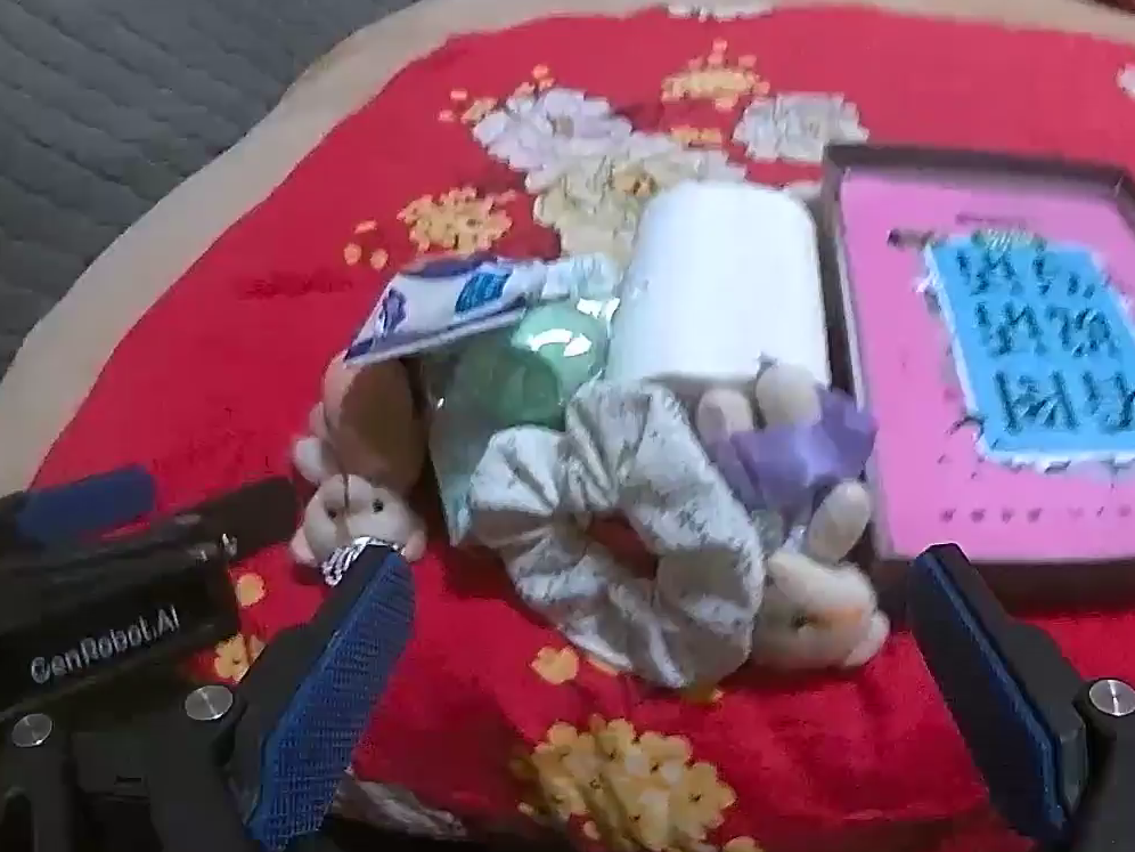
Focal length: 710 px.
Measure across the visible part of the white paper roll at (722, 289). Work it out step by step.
Physical size ≈ 8.3 cm
Opposite edges: (622, 300), (820, 280)
Size in the image = √((820 - 622)² + (300 - 280)²) = 199 px
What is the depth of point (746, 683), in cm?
22.7
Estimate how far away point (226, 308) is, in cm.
41.4
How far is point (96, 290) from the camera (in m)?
0.487
